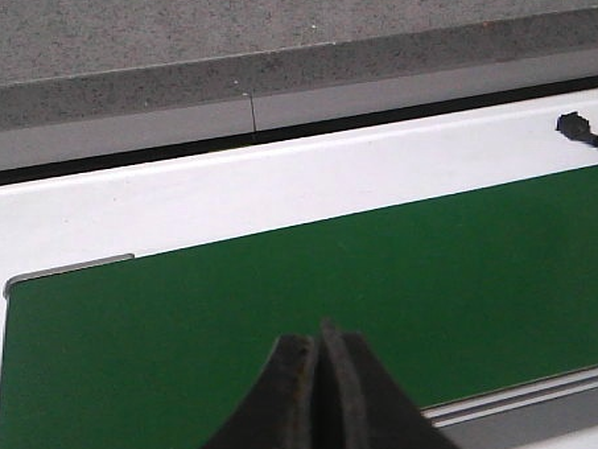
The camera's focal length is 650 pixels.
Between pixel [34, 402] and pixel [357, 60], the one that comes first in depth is pixel [34, 402].
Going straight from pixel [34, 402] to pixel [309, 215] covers 26.0 cm.
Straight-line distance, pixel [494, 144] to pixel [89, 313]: 38.5 cm.
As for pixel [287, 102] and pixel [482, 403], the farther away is pixel [287, 102].
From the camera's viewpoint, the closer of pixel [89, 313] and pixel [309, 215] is pixel [89, 313].
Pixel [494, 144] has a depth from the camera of 58.9 cm.
